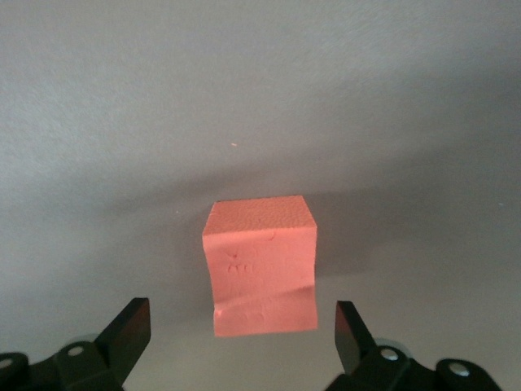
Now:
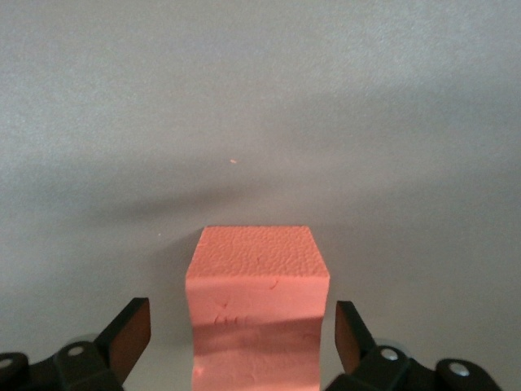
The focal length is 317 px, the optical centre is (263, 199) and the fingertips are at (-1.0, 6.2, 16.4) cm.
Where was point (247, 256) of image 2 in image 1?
[251, 218]
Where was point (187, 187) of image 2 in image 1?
[197, 170]
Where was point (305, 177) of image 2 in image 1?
[296, 153]
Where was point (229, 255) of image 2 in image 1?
[235, 219]
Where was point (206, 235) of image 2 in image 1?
[216, 207]
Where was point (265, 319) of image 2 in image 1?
[268, 264]
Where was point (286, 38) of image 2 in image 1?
[269, 37]
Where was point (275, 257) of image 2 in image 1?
[273, 217]
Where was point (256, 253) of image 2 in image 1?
[258, 216]
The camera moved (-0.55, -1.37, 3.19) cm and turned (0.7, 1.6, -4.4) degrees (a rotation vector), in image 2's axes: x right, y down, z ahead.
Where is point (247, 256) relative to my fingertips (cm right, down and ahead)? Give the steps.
In image 1: (251, 218)
Lens distortion: small
Without the rotation = (251, 218) rotated by (-0.7, -1.6, 4.4) degrees = (241, 221)
Disparity in y = 221 - 256 = -35 px
Pixels from centre = 221 - 199 = 22 px
Depth = (focal length × move down - pixels from centre × move ahead) / disparity = (317 × (-1.37) - 22 × 3.19) / (-35) = (-434.29 - 70.18) / (-35) = -504.47 / (-35) = 14.4 cm
Right of the camera = (x - centre x) × depth / focal length = (247 - 263) × 14.4 / 317 = -0.7 cm
Down from the camera = (y - centre y) × depth / focal length = (256 - 199) × 14.4 / 317 = 2.6 cm
From the fingertips = (right, down, depth) - fingertips = (-0.7, 2.6, 14.4) - (-1.0, 6.2, 16.4) = (0.3, -3.6, -2.0) cm
Between the fingers? no
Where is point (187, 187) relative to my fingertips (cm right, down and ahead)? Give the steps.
In image 1: (197, 170)
Lens distortion: small
Without the rotation = (197, 170) rotated by (-0.7, -1.6, 4.4) degrees = (190, 168)
Disparity in y = 168 - 187 = -19 px
Pixels from centre = 168 - 199 = -31 px
Depth = (focal length × move down - pixels from centre × move ahead) / disparity = (317 × (-1.37) - (-31) × 3.19) / (-19) = (-434.29 - (-98.89)) / (-19) = -335.4 / (-19) = 17.7 cm
Right of the camera = (x - centre x) × depth / focal length = (187 - 263) × 17.7 / 317 = -4.2 cm
Down from the camera = (y - centre y) × depth / focal length = (187 - 199) × 17.7 / 317 = -0.7 cm
From the fingertips = (right, down, depth) - fingertips = (-4.2, -0.7, 17.7) - (-1.0, 6.2, 16.4) = (-3.2, -6.9, 1.3) cm
Between the fingers? no
